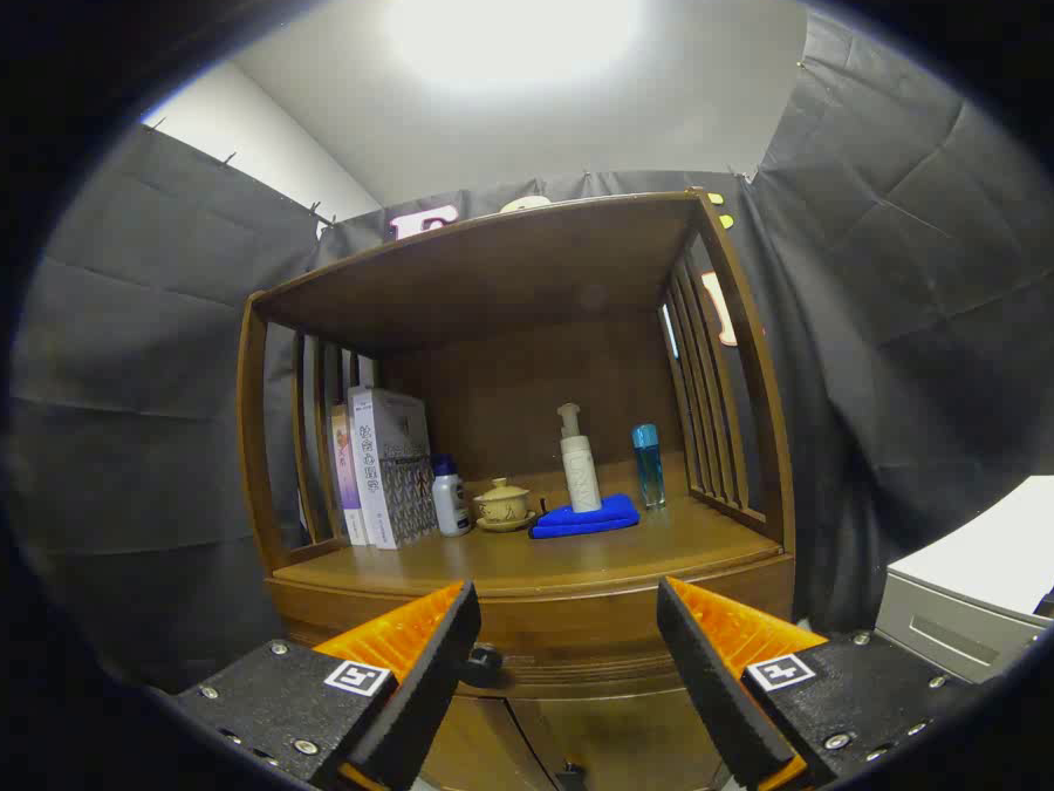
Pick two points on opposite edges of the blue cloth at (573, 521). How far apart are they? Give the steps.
True size: about 14.8 cm
Edge pixels: (531, 532), (633, 507)
Size in the image = sqrt((633 - 531)^2 + (532 - 507)^2) = 105 px
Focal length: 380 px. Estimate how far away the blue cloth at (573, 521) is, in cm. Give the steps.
Distance = focal length * true size / size in the image = 380 * 14.8 / 105 = 53.6 cm
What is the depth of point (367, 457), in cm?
51.7
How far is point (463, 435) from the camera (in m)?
0.730
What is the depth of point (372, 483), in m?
0.513
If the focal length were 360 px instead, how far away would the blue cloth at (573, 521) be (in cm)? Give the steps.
Distance = focal length * true size / size in the image = 360 * 14.8 / 105 = 50.7 cm
